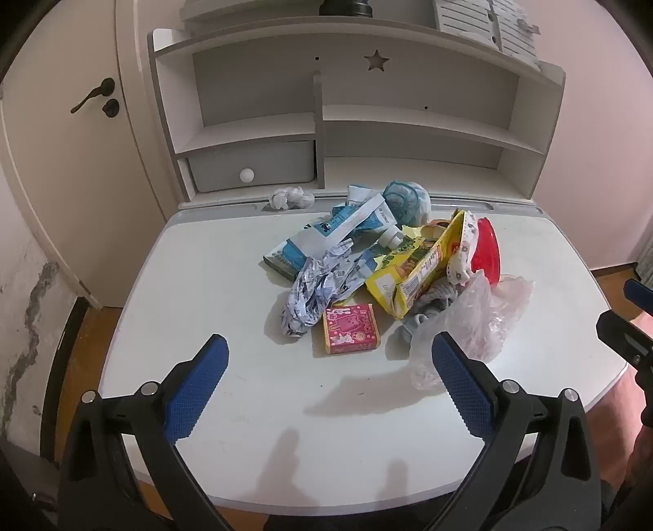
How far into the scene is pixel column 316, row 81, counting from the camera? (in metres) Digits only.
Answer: 0.294
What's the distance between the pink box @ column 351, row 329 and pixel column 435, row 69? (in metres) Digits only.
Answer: 0.529
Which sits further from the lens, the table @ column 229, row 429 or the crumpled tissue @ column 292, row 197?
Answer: crumpled tissue
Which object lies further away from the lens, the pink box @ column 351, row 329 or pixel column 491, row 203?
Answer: pixel column 491, row 203
